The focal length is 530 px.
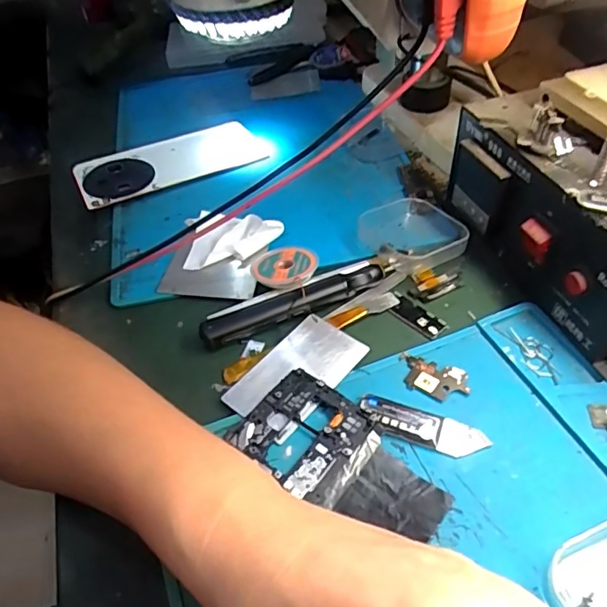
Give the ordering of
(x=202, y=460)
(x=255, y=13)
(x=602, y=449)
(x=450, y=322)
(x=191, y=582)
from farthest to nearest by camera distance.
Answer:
(x=255, y=13) > (x=450, y=322) > (x=602, y=449) > (x=202, y=460) > (x=191, y=582)

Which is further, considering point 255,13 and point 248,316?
point 255,13

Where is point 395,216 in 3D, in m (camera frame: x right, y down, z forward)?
(0.067, -0.063, 0.382)

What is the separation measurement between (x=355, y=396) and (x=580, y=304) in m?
0.131

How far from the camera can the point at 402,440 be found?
271 mm

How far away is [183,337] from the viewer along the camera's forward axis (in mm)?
329

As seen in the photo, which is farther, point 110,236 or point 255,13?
point 110,236

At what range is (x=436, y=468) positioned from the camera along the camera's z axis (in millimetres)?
262

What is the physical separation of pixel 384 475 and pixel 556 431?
0.093 metres

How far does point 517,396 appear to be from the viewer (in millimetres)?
285

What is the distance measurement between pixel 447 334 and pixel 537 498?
10.5 centimetres

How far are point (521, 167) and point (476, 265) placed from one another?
7.9cm

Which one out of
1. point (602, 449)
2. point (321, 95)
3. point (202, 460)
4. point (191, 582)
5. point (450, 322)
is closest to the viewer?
point (191, 582)

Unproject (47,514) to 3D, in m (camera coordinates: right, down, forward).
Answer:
(-0.489, 0.403, 1.005)

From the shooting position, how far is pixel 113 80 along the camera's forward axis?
21.05 inches

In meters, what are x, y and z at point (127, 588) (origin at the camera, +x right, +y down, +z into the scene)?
(-0.077, 0.124, 0.230)

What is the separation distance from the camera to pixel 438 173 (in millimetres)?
451

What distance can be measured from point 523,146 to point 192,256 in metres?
0.224

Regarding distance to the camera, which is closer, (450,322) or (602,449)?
(602,449)

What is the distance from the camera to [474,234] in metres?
0.349

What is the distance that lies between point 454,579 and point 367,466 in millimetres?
99

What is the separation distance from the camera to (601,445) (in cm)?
26.1

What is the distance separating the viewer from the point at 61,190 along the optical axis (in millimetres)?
451
